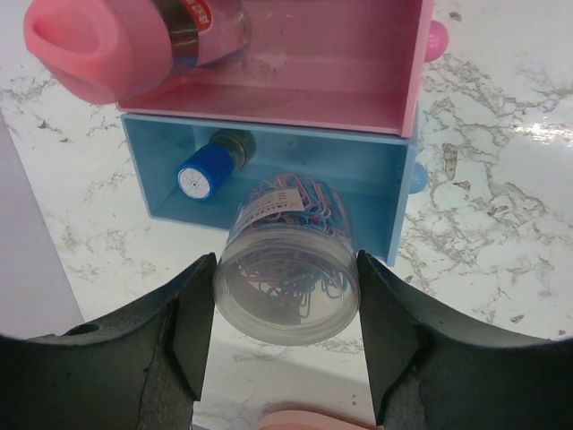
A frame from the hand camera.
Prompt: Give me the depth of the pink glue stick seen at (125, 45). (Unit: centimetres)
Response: 12.9 centimetres

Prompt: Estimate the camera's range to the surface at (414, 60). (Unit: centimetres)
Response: 14.5 centimetres

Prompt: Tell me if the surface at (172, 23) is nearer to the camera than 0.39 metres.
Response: yep

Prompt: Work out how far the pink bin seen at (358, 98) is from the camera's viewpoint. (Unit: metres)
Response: 0.213 metres

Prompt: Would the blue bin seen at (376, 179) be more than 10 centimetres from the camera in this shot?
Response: yep

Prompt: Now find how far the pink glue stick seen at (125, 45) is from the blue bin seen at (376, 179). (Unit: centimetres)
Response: 17.8 centimetres

